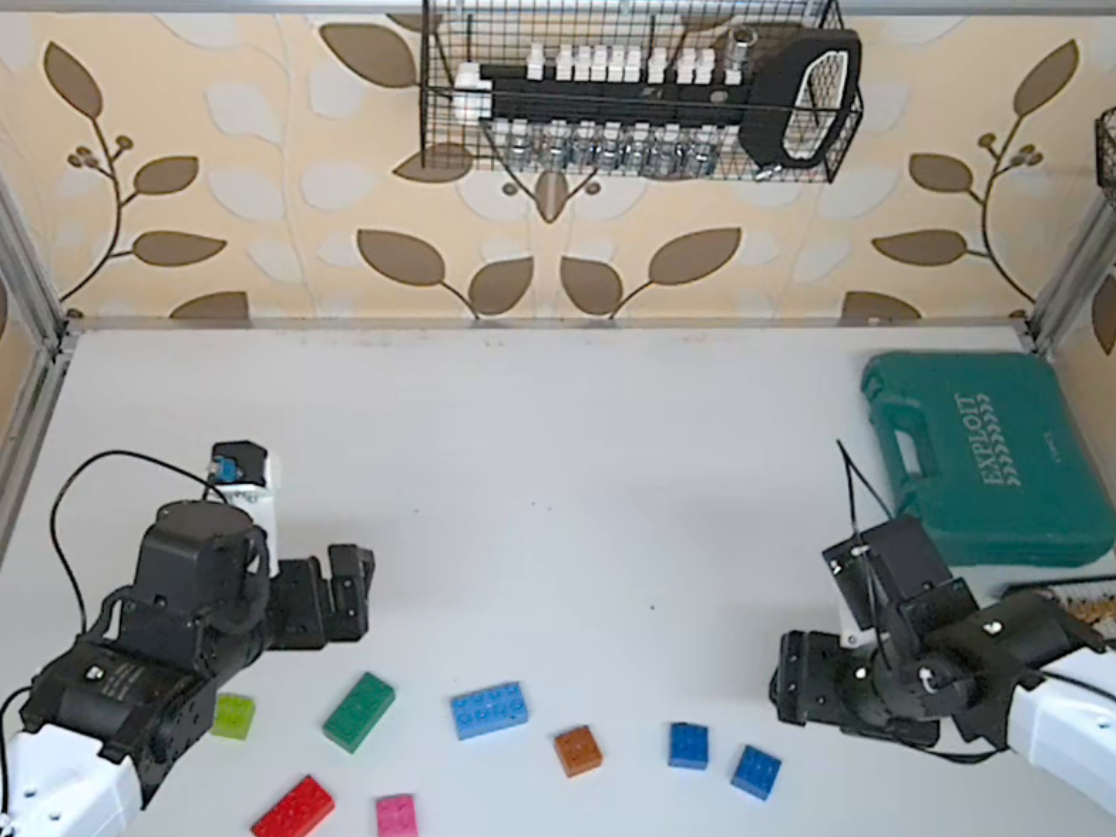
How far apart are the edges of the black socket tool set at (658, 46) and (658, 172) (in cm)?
10.7
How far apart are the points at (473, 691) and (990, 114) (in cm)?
76.0
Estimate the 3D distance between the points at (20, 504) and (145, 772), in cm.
62.9
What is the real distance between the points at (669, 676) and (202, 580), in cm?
49.7
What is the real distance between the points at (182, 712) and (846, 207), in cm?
89.0
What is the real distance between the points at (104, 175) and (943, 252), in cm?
92.5
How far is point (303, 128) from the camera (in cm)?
105.6
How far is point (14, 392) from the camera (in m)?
1.23
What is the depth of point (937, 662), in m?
0.59
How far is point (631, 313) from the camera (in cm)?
127.1
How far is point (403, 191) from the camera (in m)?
1.11
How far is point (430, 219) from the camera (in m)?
1.14
